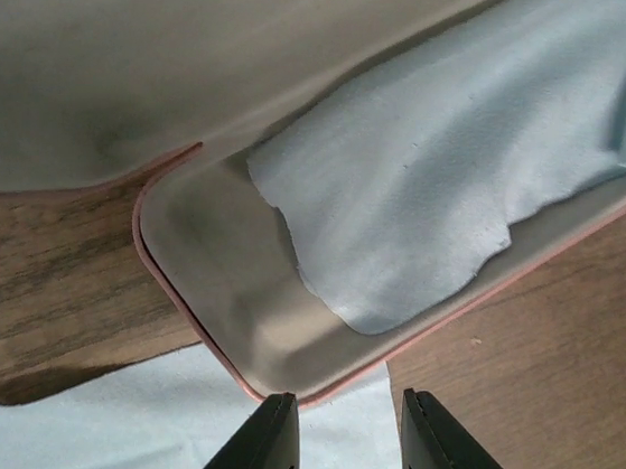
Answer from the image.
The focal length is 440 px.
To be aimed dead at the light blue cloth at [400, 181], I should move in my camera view up.
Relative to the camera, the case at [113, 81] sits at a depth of 9 centimetres.
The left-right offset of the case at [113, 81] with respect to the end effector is 5 centimetres to the left.
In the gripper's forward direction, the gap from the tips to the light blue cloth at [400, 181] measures 4 centimetres.
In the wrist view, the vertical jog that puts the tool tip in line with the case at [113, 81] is 7 centimetres up.
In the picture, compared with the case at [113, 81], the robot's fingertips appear lower.
